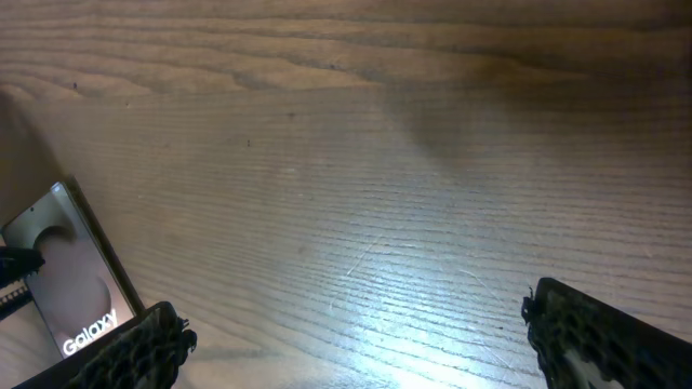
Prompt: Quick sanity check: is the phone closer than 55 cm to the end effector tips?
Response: yep

